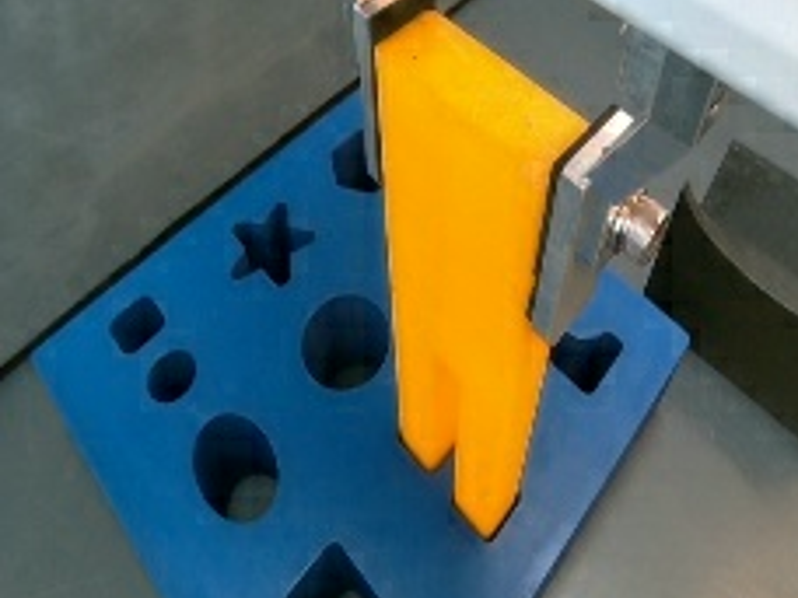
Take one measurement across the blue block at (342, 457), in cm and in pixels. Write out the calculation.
Actual span ≈ 23.6 cm
Endpoints: (104, 293), (536, 591)
Span in the image = sqrt((536 - 104)^2 + (591 - 293)^2) = 525 px
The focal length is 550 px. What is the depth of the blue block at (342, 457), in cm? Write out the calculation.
Distance from the camera = focal length * actual span / span in the image = 550 * 23.6 / 525 = 24.7 cm
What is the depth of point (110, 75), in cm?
33.5
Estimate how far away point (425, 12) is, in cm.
13.8
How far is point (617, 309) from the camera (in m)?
0.274
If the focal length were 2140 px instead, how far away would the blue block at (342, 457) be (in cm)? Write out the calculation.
Distance from the camera = focal length * actual span / span in the image = 2140 * 23.6 / 525 = 96.2 cm
